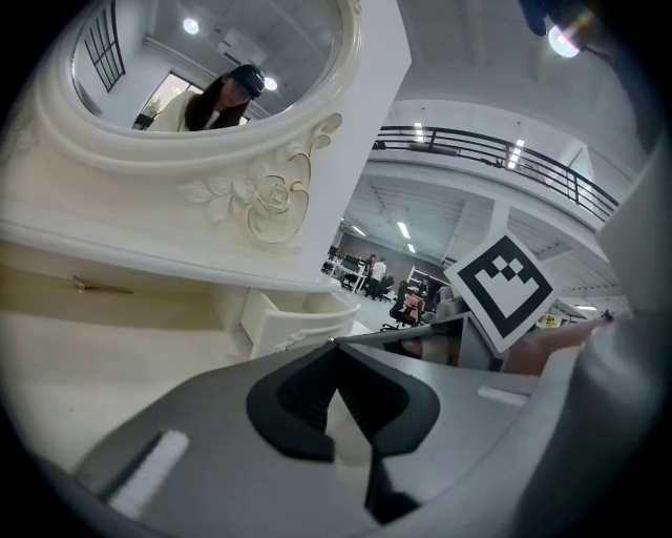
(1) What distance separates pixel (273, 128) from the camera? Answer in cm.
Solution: It's about 18.6 centimeters away.
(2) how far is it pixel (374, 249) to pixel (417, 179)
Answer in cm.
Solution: That's roughly 292.9 centimeters.
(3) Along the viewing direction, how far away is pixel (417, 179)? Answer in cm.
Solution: 201.7 centimeters, roughly.
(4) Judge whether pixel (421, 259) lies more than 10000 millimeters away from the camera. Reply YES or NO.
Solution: NO.
